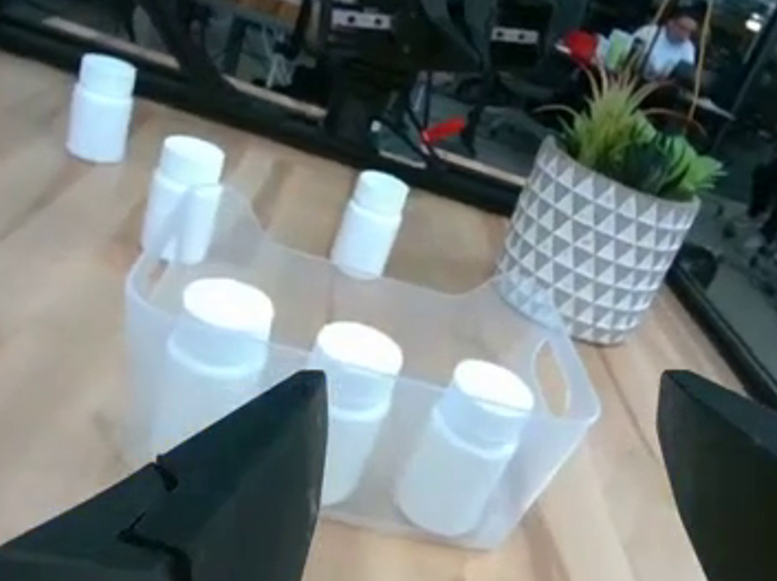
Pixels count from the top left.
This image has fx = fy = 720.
To get to the bottle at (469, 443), must the cap at (190, 159) move right or left in the picture?
Answer: Right
To reach the bottle in this image, which way should the cap at (190, 159) go vertically?
Answer: Down
Does a forward translation of 0.07m leave the gripper's fingertips short of the point level with the bottle?
Answer: Yes
